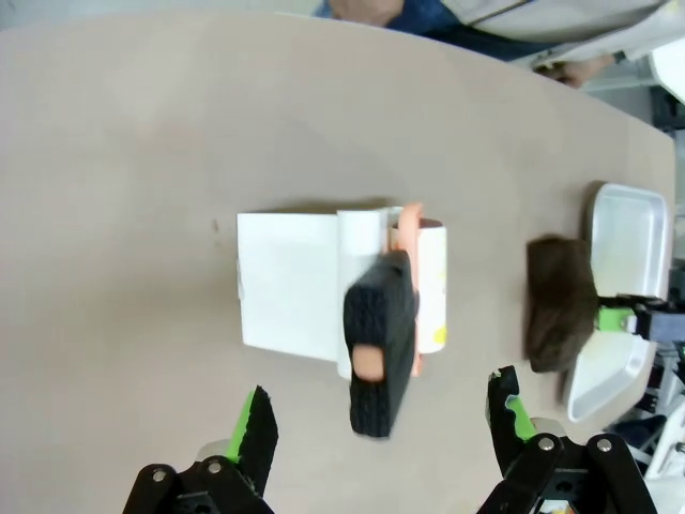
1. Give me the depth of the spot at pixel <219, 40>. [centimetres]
Looks like 24.8 centimetres.
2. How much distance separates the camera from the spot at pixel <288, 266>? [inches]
Somewhere near 10.4 inches.
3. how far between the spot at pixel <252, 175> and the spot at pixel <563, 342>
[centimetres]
Estimated: 37.8 centimetres.
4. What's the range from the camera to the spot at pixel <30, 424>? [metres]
Approximately 0.229 metres.
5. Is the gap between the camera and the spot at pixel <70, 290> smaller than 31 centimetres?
yes
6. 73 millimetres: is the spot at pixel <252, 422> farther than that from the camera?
yes
